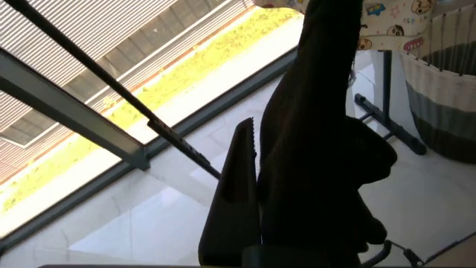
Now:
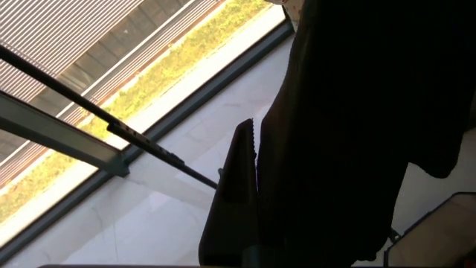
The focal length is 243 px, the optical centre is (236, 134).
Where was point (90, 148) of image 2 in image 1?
[117, 140]
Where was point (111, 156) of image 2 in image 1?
[134, 149]
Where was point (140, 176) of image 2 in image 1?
[159, 171]
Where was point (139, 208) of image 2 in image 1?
[157, 202]
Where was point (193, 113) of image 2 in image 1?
[216, 116]
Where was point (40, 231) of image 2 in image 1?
[61, 213]
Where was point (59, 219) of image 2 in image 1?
[80, 204]
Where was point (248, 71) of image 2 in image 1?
[275, 80]
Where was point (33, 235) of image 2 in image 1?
[55, 216]
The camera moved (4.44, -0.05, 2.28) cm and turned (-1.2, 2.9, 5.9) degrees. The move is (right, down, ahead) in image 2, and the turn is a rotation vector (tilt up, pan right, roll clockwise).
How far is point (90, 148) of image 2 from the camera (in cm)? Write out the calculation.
In image 1: (117, 140)
Lens distortion: small
Corrected for the turn = (117, 140) rotated by (1.2, -2.9, -5.9) degrees = (103, 148)
Disparity in x = 103 - 90 = 13 px
Pixels from centre = 103 - 236 = -133 px
Depth = (focal length * move right - pixels from centre * move ahead) / disparity = (243 * 4.44 - (-133) * 2.28) / 13 = (1078.92 - (-303.24)) / 13 = 1382.16 / 13 = 106.3 cm
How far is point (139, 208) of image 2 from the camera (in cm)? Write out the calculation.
In image 1: (157, 202)
Lens distortion: small
Corrected for the turn = (157, 202) rotated by (1.2, -2.9, -5.9) degrees = (151, 206)
Disparity in x = 151 - 139 = 12 px
Pixels from centre = 151 - 236 = -85 px
Depth = (focal length * move right - pixels from centre * move ahead) / disparity = (243 * 4.44 - (-85) * 2.28) / 12 = (1078.92 - (-193.8)) / 12 = 1272.72 / 12 = 106.1 cm
